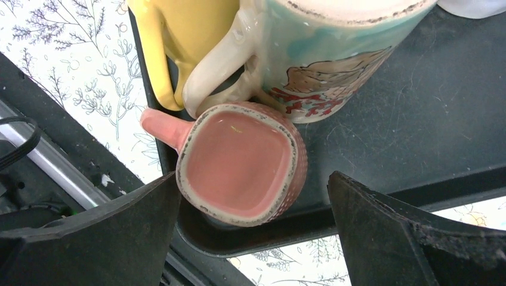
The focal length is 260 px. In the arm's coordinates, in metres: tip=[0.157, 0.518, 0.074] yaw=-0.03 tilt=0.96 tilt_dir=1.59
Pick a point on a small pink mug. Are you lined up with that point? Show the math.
Small pink mug: at (238, 164)
Spot straight below the gripper: (254, 177)
Error right in the picture ≈ -0.004 m
Error up in the picture ≈ 0.007 m
Picture right, in the arm's axes = (cos(yaw), sin(yaw)) = (cos(-0.03), sin(-0.03)) = (1.000, -0.030)
Picture up, in the arm's axes = (-sin(yaw), cos(yaw)) = (0.030, 1.000)
Move = error right × picture right + error up × picture up = -0.004 × (1.000, -0.030) + 0.007 × (0.030, 1.000) = (-0.004, 0.007) m
Goal = tip + move = (0.157, 0.518) + (-0.004, 0.007) = (0.153, 0.525) m
Length of the move = √((-0.004)² + 0.007²) = 0.008 m
Lined up (within 0.02 m)? 0.008 < 0.02, so yes
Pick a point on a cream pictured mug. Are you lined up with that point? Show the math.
Cream pictured mug: at (323, 53)
Spot straight below the gripper: (254, 177)
Error right in the picture ≈ 0.030 m
Error up in the picture ≈ 0.047 m
Picture right, in the arm's axes = (cos(yaw), sin(yaw)) = (cos(-0.03), sin(-0.03)) = (1.000, -0.030)
Picture up, in the arm's axes = (-sin(yaw), cos(yaw)) = (0.030, 1.000)
Move = error right × picture right + error up × picture up = 0.030 × (1.000, -0.030) + 0.047 × (0.030, 1.000) = (0.031, 0.046) m
Goal = tip + move = (0.157, 0.518) + (0.031, 0.046) = (0.188, 0.564) m
Length of the move = √(0.031² + 0.046²) = 0.055 m
Lined up (within 0.02 m)? 0.055 ≥ 0.02, so no
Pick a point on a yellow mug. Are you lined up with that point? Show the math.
Yellow mug: at (179, 35)
Spot straight below the gripper: (254, 177)
Error right in the picture ≈ -0.045 m
Error up in the picture ≈ 0.085 m
Picture right, in the arm's axes = (cos(yaw), sin(yaw)) = (cos(-0.03), sin(-0.03)) = (1.000, -0.030)
Picture up, in the arm's axes = (-sin(yaw), cos(yaw)) = (0.030, 1.000)
Move = error right × picture right + error up × picture up = -0.045 × (1.000, -0.030) + 0.085 × (0.030, 1.000) = (-0.042, 0.086) m
Goal = tip + move = (0.157, 0.518) + (-0.042, 0.086) = (0.115, 0.604) m
Length of the move = √((-0.042)² + 0.086²) = 0.096 m
Lined up (within 0.02 m)? 0.096 ≥ 0.02, so no
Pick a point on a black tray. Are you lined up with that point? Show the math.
Black tray: at (418, 118)
Spot straight below the gripper: (254, 177)
Error right in the picture ≈ 0.129 m
Error up in the picture ≈ 0.045 m
Picture right, in the arm's axes = (cos(yaw), sin(yaw)) = (cos(-0.03), sin(-0.03)) = (1.000, -0.030)
Picture up, in the arm's axes = (-sin(yaw), cos(yaw)) = (0.030, 1.000)
Move = error right × picture right + error up × picture up = 0.129 × (1.000, -0.030) + 0.045 × (0.030, 1.000) = (0.130, 0.041) m
Goal = tip + move = (0.157, 0.518) + (0.130, 0.041) = (0.287, 0.559) m
Length of the move = √(0.130² + 0.041²) = 0.136 m
Lined up (within 0.02 m)? 0.136 ≥ 0.02, so no
